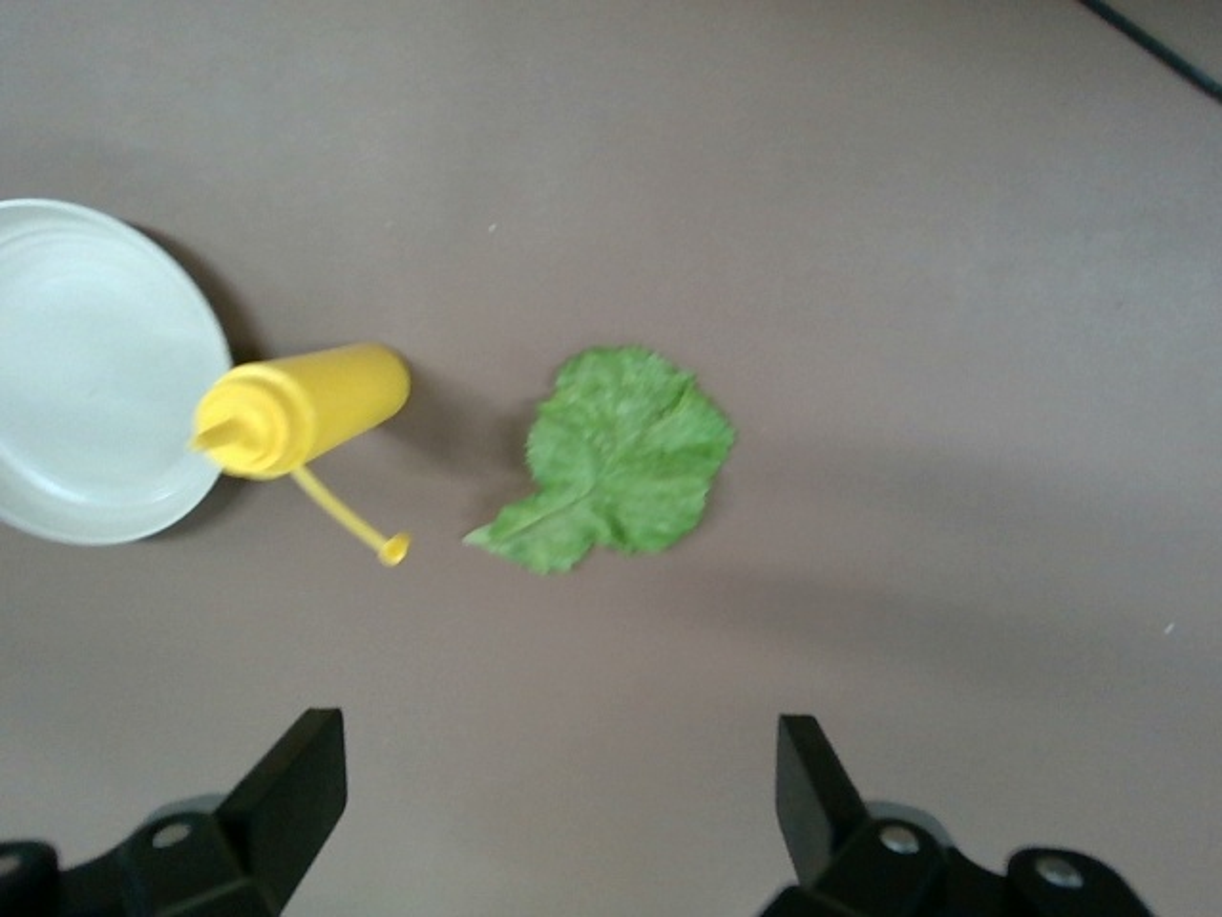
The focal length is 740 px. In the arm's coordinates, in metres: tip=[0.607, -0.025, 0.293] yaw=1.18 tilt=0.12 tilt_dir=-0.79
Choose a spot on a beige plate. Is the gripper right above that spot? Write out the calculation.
Beige plate: pixel (86, 371)
Where the gripper would land: (614, 457)
Gap right in the image ≈ -0.317 m
Gap up in the image ≈ 0.053 m
Image right, in the arm's axes = (cos(yaw), sin(yaw)) = (cos(1.18), sin(1.18)) = (0.381, 0.925)
Image up, in the arm's axes = (-sin(yaw), cos(yaw)) = (-0.925, 0.381)
Move = gap right · image right + gap up · image up = -0.317 · (0.381, 0.925) + 0.053 · (-0.925, 0.381) = (-0.170, -0.273) m
New position = tip + move = (0.607, -0.025) + (-0.170, -0.273) = (0.437, -0.298) m
Length of the move = √((-0.170)² + (-0.273)²) = 0.322 m
Lined up (within 0.02 m)? 0.322 ≥ 0.02, so no
